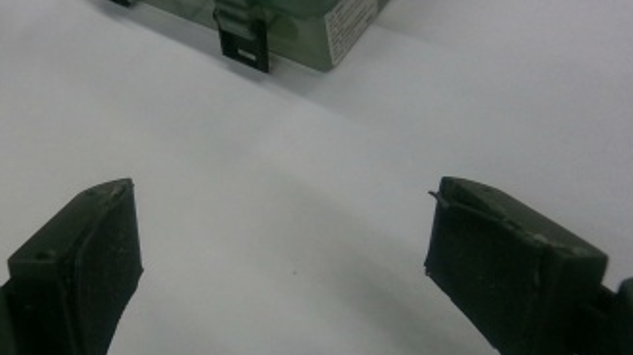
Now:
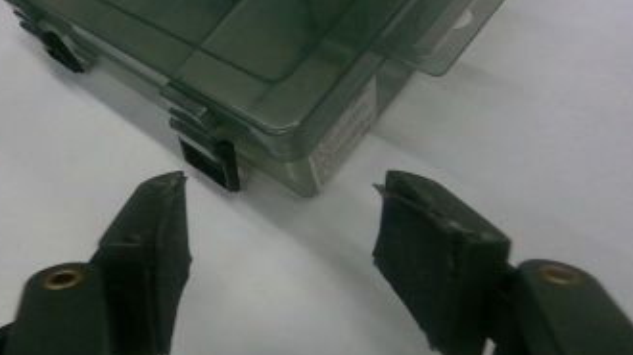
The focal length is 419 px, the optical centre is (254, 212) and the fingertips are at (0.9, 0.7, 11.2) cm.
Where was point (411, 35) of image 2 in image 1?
out of view
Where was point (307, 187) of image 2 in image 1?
[323, 56]
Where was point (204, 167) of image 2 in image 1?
[240, 55]
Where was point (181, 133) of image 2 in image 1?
[222, 20]
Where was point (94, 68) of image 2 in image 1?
[139, 2]
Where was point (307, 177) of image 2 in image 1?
[324, 43]
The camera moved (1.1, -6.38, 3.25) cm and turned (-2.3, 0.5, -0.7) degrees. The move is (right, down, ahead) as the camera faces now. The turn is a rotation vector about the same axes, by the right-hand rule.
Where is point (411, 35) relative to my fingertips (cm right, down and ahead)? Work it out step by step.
Match in image 1: out of view, so can't triangulate
Estimated depth ≈ 12.3 cm
Right of the camera = (x - centre x) · depth / focal length = (411 - 254) · 12.3 / 419 = 4.6 cm
Down from the camera = (y - centre y) · depth / focal length = (35 - 212) · 12.3 / 419 = -5.2 cm
From the fingertips = (right, down, depth) - fingertips = (4.6, -5.2, 12.3) - (0.9, 0.7, 11.2) = (3.7, -5.9, 1.1) cm
Would closing now pinch that exact spot? no
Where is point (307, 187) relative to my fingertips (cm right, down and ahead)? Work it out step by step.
Match in image 1: (323, 56)
Lens distortion: small
Without the rotation = (323, 56) rotated by (2.3, -0.5, 0.7) degrees = (322, 38)
Shift in y = 38 - 187 = -149 px
Pixels from centre = 38 - 212 = -174 px
Depth = (focal length · move down - pixels from centre · move ahead) / shift = (419 · (-6.38) - (-174) · 3.25) / (-149) = (-2673.22 - (-565.5)) / (-149) = -2107.72 / (-149) = 14.1 cm
Right of the camera = (x - centre x) · depth / focal length = (307 - 254) · 14.1 / 419 = 1.8 cm
Down from the camera = (y - centre y) · depth / focal length = (187 - 212) · 14.1 / 419 = -0.8 cm
From the fingertips = (right, down, depth) - fingertips = (1.8, -0.8, 14.1) - (0.9, 0.7, 11.2) = (0.9, -1.5, 2.9) cm
Would closing now pinch that exact spot? no
